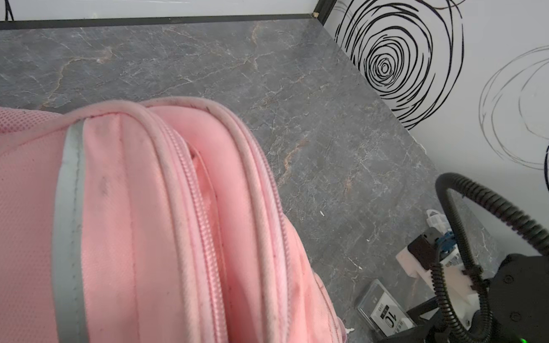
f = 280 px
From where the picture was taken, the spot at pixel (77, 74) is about 15 in away.
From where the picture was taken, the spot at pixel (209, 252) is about 4 in away.
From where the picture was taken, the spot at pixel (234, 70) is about 20 in away.
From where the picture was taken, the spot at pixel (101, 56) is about 16 in away.
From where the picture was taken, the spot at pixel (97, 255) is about 4 in away.
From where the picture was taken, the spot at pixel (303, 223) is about 15 in away.
